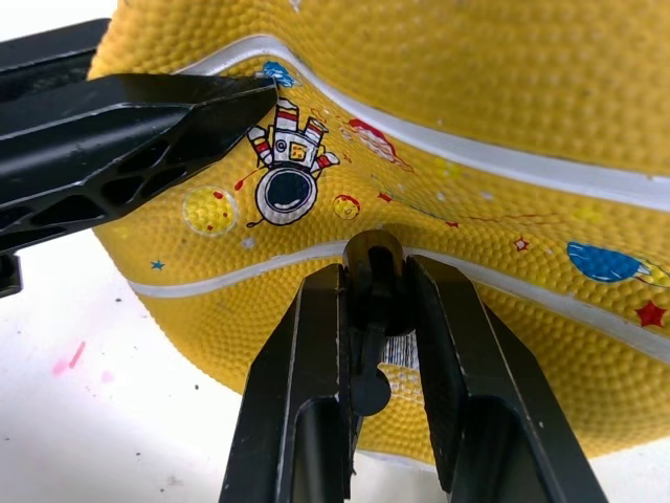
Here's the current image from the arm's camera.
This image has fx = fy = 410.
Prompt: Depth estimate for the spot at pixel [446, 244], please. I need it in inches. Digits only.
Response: 4.1

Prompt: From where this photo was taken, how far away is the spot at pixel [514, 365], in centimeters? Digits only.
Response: 6.3

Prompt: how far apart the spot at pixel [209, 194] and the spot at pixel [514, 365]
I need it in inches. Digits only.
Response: 3.1

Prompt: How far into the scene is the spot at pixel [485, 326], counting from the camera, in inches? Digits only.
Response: 2.7

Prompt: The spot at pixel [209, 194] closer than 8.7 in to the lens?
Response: yes

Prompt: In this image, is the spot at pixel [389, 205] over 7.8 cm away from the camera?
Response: yes

